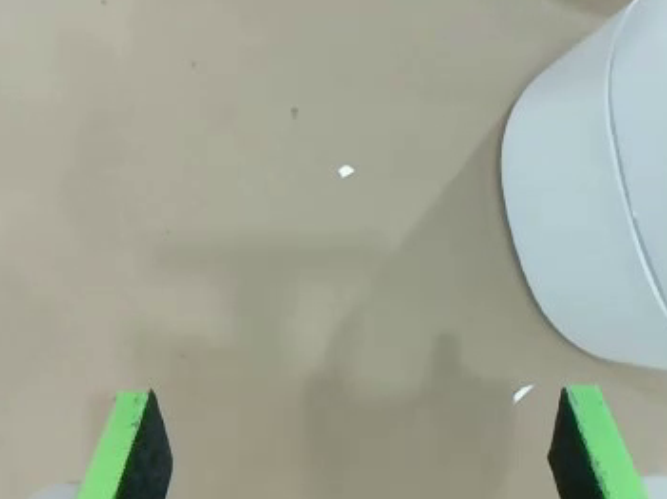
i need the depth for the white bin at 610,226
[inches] About 7.4 inches
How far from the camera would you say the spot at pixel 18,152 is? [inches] About 9.5 inches
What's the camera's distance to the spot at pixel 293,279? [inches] About 9.9 inches
